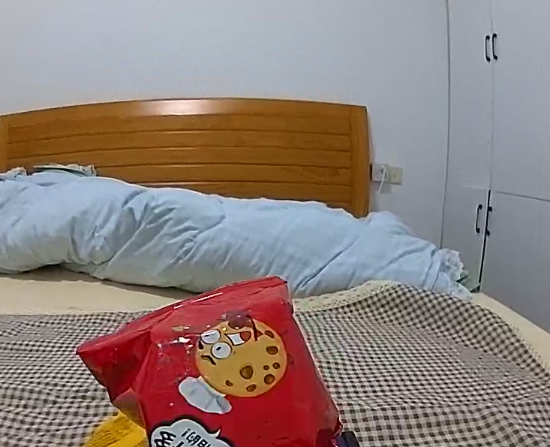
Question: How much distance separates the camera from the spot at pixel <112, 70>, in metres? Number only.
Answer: 2.014

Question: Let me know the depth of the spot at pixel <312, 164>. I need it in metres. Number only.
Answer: 2.088

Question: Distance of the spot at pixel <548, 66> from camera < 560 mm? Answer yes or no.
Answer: No.

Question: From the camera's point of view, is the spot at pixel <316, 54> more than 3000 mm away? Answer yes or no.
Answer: No.

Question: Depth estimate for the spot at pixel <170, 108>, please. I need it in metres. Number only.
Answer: 2.011

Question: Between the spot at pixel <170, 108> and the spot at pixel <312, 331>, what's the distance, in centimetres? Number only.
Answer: 151.2

